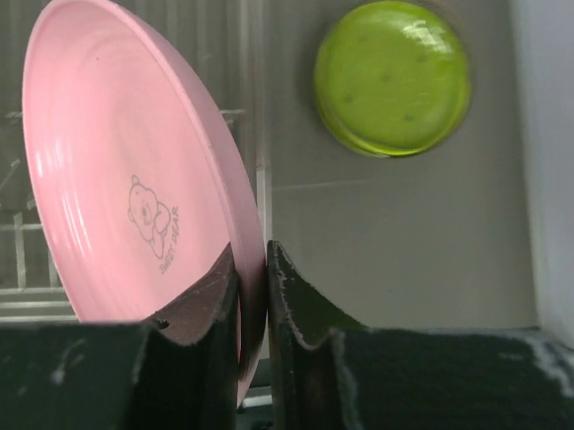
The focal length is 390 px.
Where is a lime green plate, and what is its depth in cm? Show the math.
Pixel: (391, 74)
Edge pixels: (314, 78), (469, 78)
Apparent span = 469 - 314 = 155 px
Real span ~ 15.5 cm
Depth = focal length * real span / apparent span = 390 * 15.5 / 155 = 39.0 cm
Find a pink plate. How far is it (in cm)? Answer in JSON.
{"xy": [141, 187], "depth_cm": 19.2}
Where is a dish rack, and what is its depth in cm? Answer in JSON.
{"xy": [3, 274], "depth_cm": 39.4}
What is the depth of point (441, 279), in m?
0.43
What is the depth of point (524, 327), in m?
0.44
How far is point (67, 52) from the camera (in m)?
0.18
